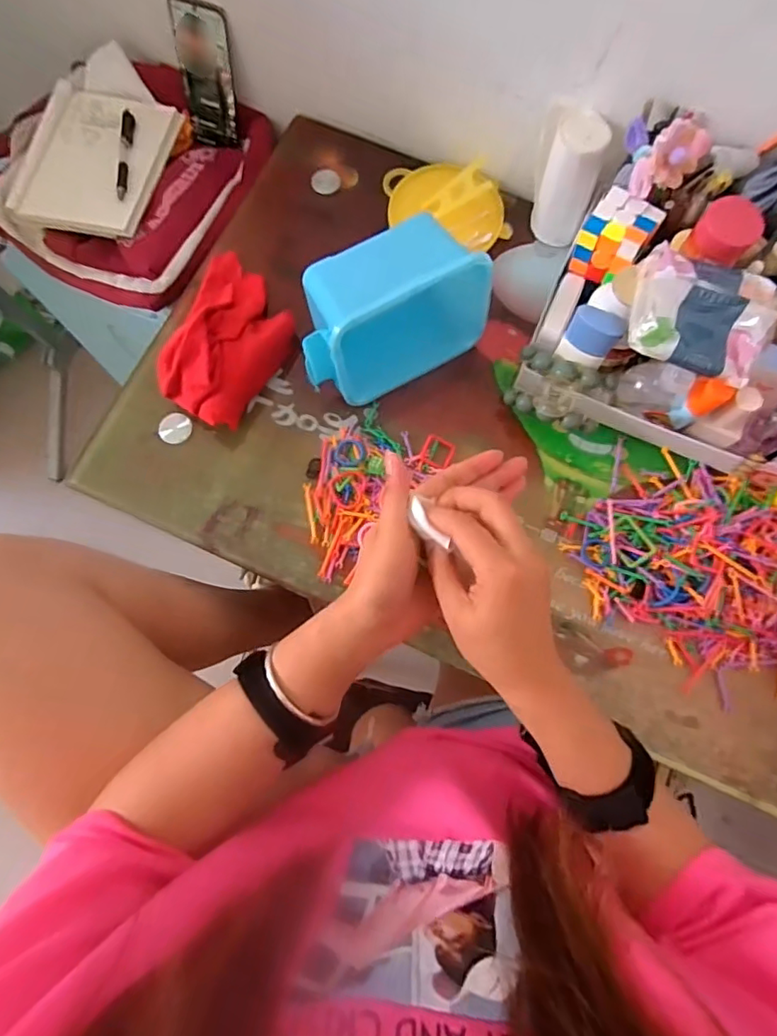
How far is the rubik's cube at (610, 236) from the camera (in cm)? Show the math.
Endpoints: (636, 198), (584, 281)
Real span ≈ 9.3 cm
Apparent span = √((636 − 584)² + (281 − 198)²) = 98 px
Focal length ≈ 560 px
Distance = focal length × real span / apparent span = 560 × 9.3 / 98 = 53.1 cm
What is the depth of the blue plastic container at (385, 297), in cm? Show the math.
Endpoints: (302, 353), (491, 258)
Real span ≈ 21.2 cm
Apparent span = √((491 − 302)² + (353 − 258)²) = 212 px
Distance = focal length × real span / apparent span = 560 × 21.2 / 212 = 56.0 cm
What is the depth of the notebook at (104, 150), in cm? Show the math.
Endpoints: (122, 97), (63, 231)
Real span ≈ 18.3 cm
Apparent span = √((122 − 63)² + (231 − 97)²) = 146 px
Distance = focal length × real span / apparent span = 560 × 18.3 / 146 = 70.2 cm
